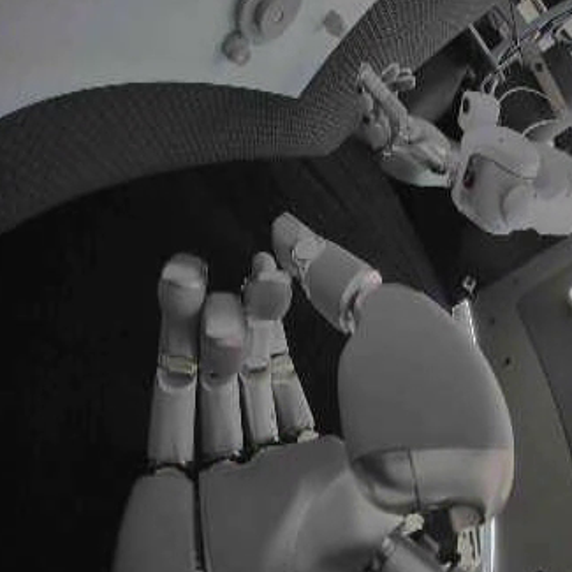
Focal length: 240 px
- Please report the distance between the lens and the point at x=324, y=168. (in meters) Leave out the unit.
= 1.596
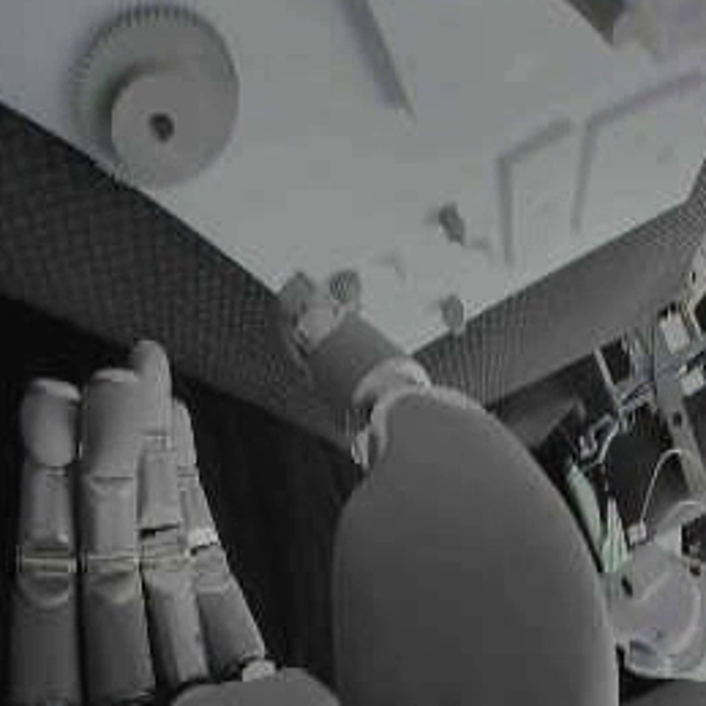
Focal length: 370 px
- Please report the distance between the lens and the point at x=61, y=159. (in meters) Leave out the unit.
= 0.120
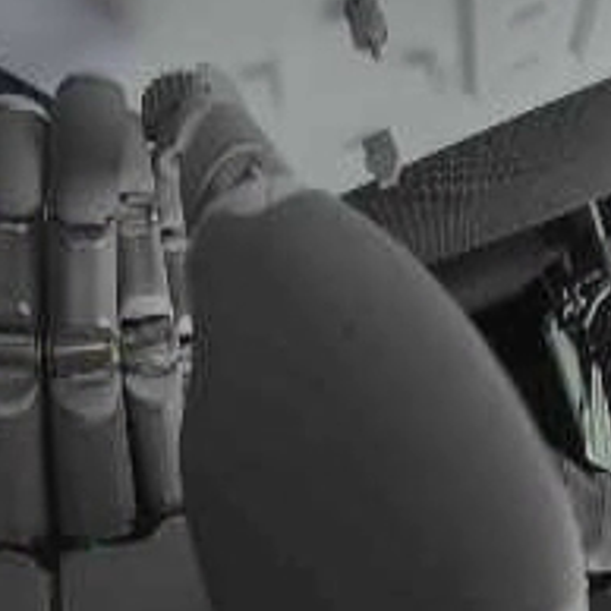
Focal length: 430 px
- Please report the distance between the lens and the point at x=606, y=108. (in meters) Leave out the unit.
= 0.279
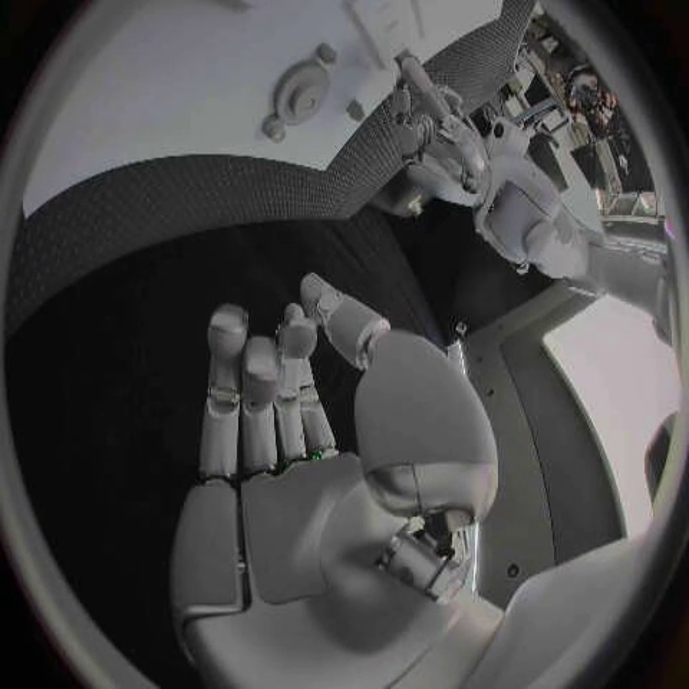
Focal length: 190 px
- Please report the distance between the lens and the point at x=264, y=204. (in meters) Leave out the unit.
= 0.273
